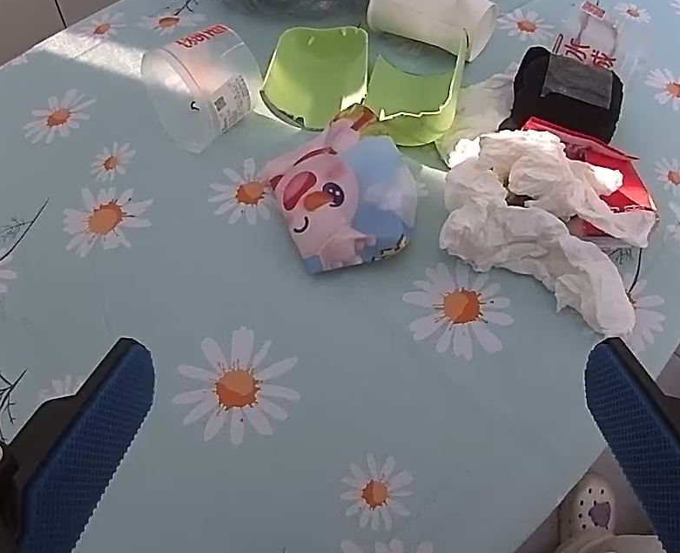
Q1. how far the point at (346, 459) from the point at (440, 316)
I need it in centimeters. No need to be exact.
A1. 10 cm

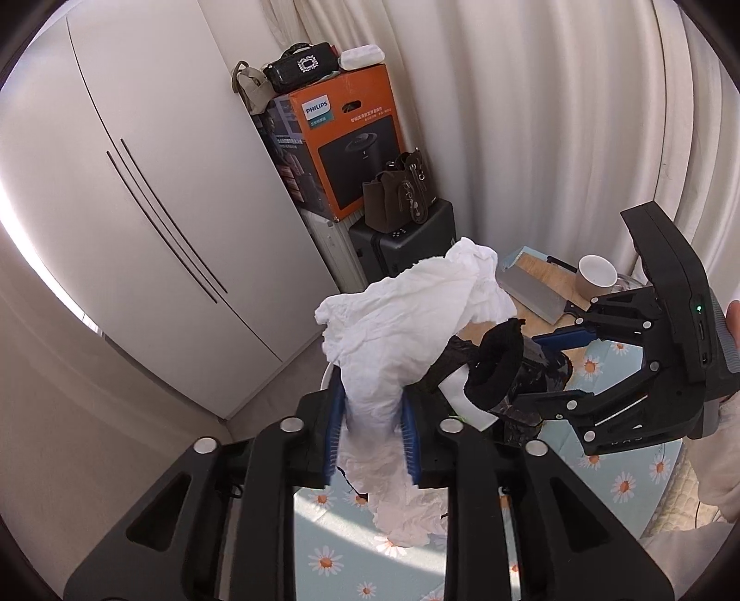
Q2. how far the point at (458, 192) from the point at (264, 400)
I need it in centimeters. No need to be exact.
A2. 142 cm

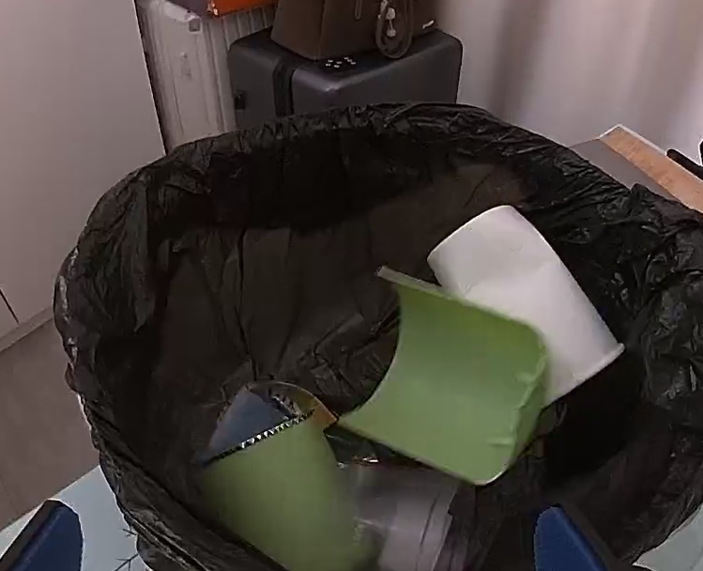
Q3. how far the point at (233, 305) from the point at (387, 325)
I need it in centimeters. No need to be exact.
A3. 10 cm

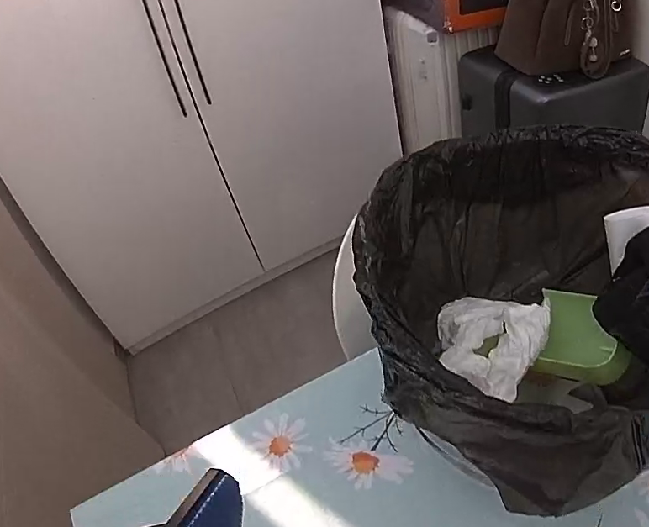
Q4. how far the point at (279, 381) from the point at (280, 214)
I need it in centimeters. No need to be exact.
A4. 46 cm

